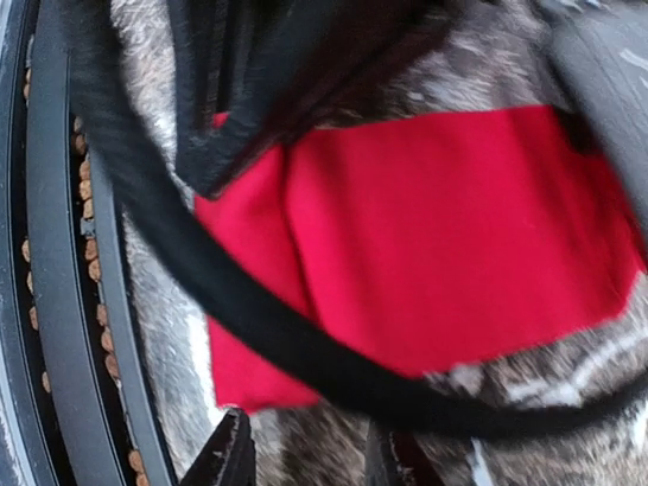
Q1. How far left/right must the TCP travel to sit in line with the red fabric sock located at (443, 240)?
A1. Just about 3.9 centimeters to the right.

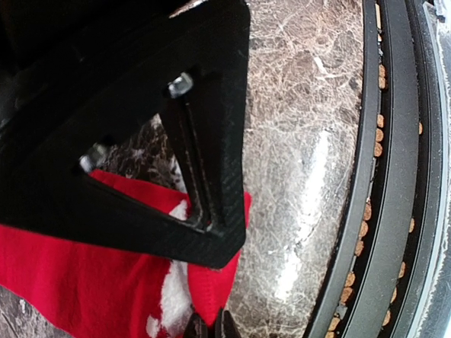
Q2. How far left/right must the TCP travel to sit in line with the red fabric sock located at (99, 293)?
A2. Just about 4.9 centimeters to the left.

